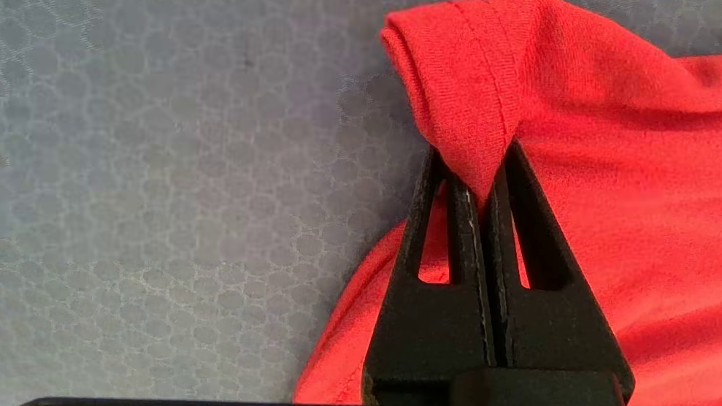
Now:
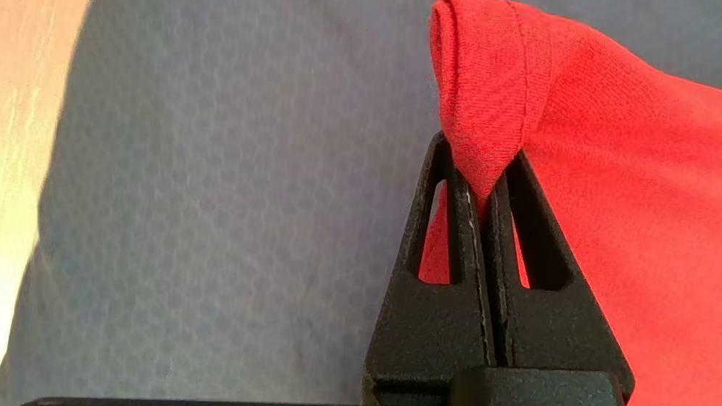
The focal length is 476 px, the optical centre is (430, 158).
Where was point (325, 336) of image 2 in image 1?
[251, 31]
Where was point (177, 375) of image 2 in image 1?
[11, 89]
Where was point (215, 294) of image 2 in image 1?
out of view
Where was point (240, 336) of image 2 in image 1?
[101, 25]
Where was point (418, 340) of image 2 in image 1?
on the gripper
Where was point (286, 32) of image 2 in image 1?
out of view
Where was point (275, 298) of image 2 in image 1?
out of view
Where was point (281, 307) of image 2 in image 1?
out of view
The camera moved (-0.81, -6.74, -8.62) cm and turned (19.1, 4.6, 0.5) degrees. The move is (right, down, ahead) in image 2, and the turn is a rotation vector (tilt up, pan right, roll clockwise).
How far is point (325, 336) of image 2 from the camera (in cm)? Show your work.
Match in image 1: (251, 31)
Lens distortion: small
Without the rotation = (251, 31) rotated by (-19.1, -4.6, -0.5) degrees = (212, 193)
Shift in y = 193 - 336 = -143 px
Pixels from centre = 193 - 158 = 35 px
Depth = (focal length * move down - pixels from centre * move ahead) / shift = (476 * (-6.74) - 35 * (-8.62)) / (-143) = (-3208.24 - (-301.7)) / (-143) = -2906.54 / (-143) = 20.3 cm
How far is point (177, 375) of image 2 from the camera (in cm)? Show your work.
Match in image 1: (11, 89)
Lens distortion: small
Without the rotation = (11, 89) rotated by (-19.1, -4.6, -0.5) degrees = (-66, 254)
Shift in x = -66 - 177 = -243 px
Pixels from centre = -66 - 430 = -496 px
Depth = (focal length * move right - pixels from centre * move ahead) / shift = (476 * (-0.81) - (-496) * (-8.62)) / (-243) = (-385.56 - 4275.52) / (-243) = -4661.08 / (-243) = 19.2 cm
